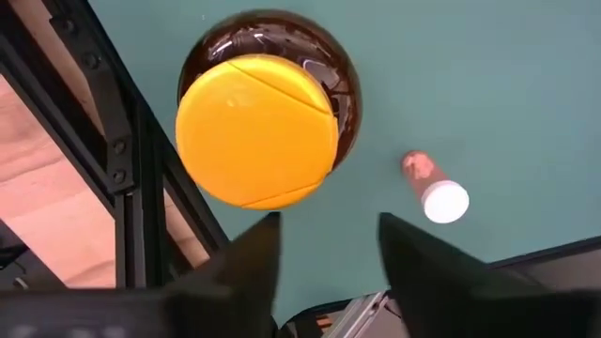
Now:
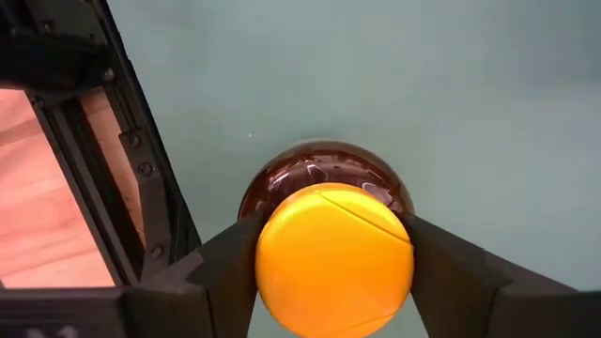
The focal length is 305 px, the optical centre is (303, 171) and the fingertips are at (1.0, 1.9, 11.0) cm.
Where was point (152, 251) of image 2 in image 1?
[114, 146]
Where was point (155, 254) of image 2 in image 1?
[118, 149]
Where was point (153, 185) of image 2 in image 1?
[103, 79]
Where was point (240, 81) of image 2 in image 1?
out of view
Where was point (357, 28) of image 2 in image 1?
out of view
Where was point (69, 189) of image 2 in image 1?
[14, 93]
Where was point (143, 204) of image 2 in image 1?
[96, 102]
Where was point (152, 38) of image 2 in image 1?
out of view
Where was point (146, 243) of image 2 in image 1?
[107, 140]
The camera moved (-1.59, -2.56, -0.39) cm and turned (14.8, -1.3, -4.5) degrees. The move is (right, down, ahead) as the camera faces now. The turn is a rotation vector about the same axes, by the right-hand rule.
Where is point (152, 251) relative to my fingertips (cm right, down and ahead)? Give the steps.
In image 1: (114, 146)
Lens distortion: small
Corrected for the turn = (114, 146) rotated by (-14.8, 1.3, 4.5) degrees = (122, 211)
Shift in y = 211 - 251 = -40 px
Pixels from centre = 211 - 171 = 40 px
Depth = (focal length * move down - pixels from centre * move ahead) / shift = (305 * (-2.56) - 40 * (-0.39)) / (-40) = (-780.8 - (-15.6)) / (-40) = -765.2 / (-40) = 19.1 cm
Right of the camera = (x - centre x) * depth / focal length = (152 - 303) * 19.1 / 305 = -9.5 cm
Down from the camera = (y - centre y) * depth / focal length = (251 - 171) * 19.1 / 305 = 5.0 cm
Offset = (right, down, depth) - fingertips = (-9.5, 5.0, 19.1) - (1.0, 1.9, 11.0) = (-10.5, 3.1, 8.1) cm
Between the fingers? no
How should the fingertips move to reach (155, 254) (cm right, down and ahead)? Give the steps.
In image 1: (118, 149)
Lens distortion: small
Corrected for the turn = (118, 149) rotated by (-14.8, 1.3, 4.5) degrees = (125, 214)
Shift in y = 214 - 254 = -40 px
Pixels from centre = 214 - 171 = 43 px
Depth = (focal length * move down - pixels from centre * move ahead) / shift = (305 * (-2.56) - 43 * (-0.39)) / (-40) = (-780.8 - (-16.77)) / (-40) = -764.03 / (-40) = 19.1 cm
Right of the camera = (x - centre x) * depth / focal length = (155 - 303) * 19.1 / 305 = -9.3 cm
Down from the camera = (y - centre y) * depth / focal length = (254 - 171) * 19.1 / 305 = 5.2 cm
Offset = (right, down, depth) - fingertips = (-9.3, 5.2, 19.1) - (1.0, 1.9, 11.0) = (-10.3, 3.3, 8.1) cm
Between the fingers? no
